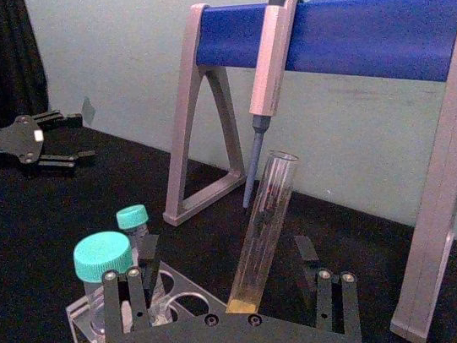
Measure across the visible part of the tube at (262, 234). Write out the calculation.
True size: about 1.8 cm
Opposite edges: (247, 230), (278, 238)
Apparent size = sqrt((278 - 247)^2 + (238 - 230)^2) = 32 px
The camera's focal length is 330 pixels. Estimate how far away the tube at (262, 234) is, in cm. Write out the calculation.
Distance from the camera = focal length * true size / apparent size = 330 * 1.8 / 32 = 18.6 cm
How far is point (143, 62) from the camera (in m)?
0.649
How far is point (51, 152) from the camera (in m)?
0.707
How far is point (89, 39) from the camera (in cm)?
74.2
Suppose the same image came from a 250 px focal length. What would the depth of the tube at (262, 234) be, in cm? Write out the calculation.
Distance from the camera = focal length * true size / apparent size = 250 * 1.8 / 32 = 14.1 cm
